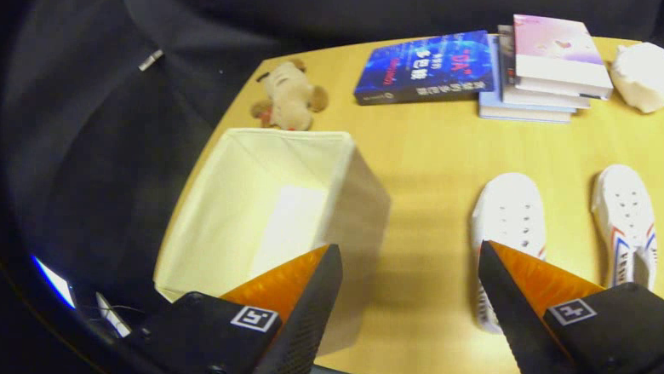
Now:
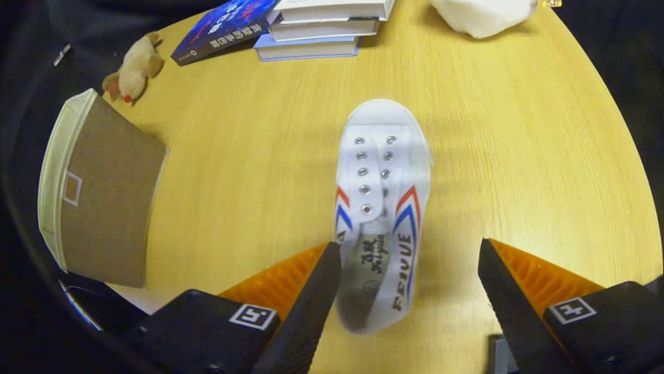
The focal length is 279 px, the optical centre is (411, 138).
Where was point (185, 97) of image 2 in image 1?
[389, 141]
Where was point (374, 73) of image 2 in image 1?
[588, 140]
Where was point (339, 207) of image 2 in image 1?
[618, 240]
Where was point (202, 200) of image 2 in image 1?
[457, 249]
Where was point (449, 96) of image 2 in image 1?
[640, 161]
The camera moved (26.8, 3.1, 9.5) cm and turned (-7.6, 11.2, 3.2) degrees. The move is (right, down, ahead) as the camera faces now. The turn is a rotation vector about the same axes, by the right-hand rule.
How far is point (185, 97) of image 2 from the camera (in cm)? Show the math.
In image 1: (389, 141)
Lens distortion: too large to triangulate
Depth ≈ 37.4 cm
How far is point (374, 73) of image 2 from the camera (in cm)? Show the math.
In image 1: (588, 140)
Lens distortion: too large to triangulate
Depth ≈ 36.0 cm
